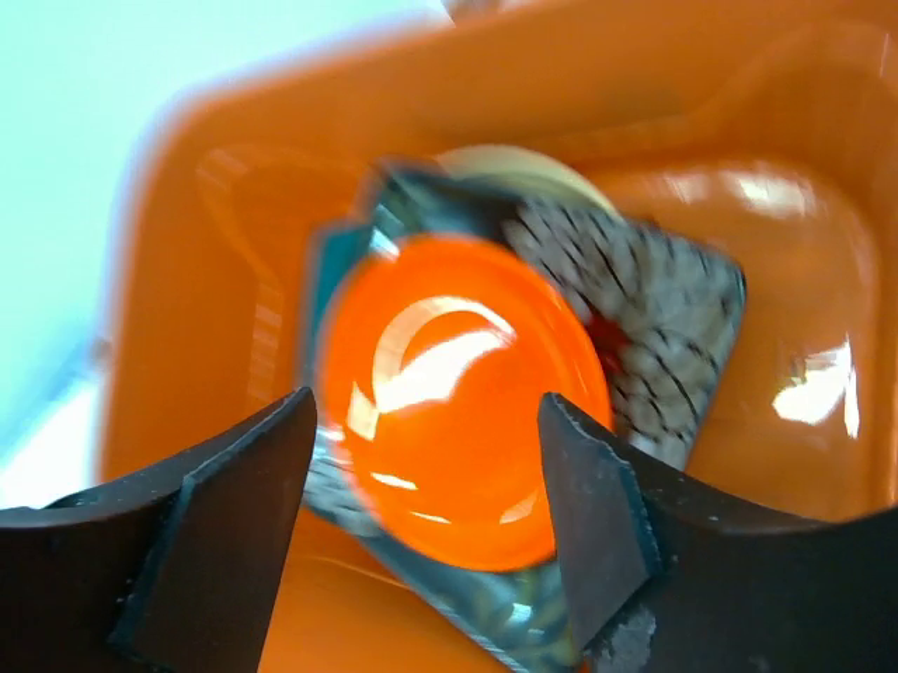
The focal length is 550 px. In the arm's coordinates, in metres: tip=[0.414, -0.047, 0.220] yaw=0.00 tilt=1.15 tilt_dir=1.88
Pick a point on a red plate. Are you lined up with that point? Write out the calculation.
Red plate: pixel (463, 471)
Spot straight below the gripper: (560, 417)
Offset right in the image ≈ -0.049 m
Offset up in the image ≈ -0.024 m
Image right, in the arm's axes = (cos(yaw), sin(yaw)) = (cos(0.00), sin(0.00)) = (1.000, 0.000)
Image up, in the arm's axes = (-sin(yaw), cos(yaw)) = (0.000, 1.000)
Move = offset right × image right + offset up × image up = -0.049 × (1.000, 0.000) + (-0.024) × (0.000, 1.000) = (-0.049, -0.024) m
New position = tip + move = (0.414, -0.047) + (-0.049, -0.024) = (0.365, -0.071) m
Length of the move = √((-0.049)² + (-0.024)²) = 0.055 m
Lined up (within 0.02 m)? 0.055 ≥ 0.02, so no
